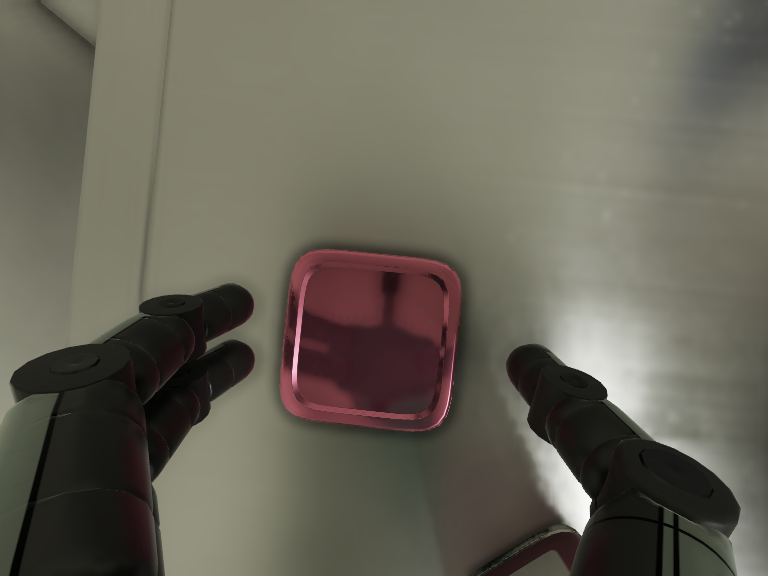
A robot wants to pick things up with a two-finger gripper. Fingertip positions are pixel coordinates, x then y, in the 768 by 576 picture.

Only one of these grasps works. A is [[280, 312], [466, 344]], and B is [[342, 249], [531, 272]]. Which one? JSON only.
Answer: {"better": "A", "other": "finger_hits_object"}

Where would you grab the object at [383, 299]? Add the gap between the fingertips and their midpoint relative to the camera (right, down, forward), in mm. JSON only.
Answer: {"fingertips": [[278, 325], [466, 346]], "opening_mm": 90, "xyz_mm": [-6, 23, 158]}

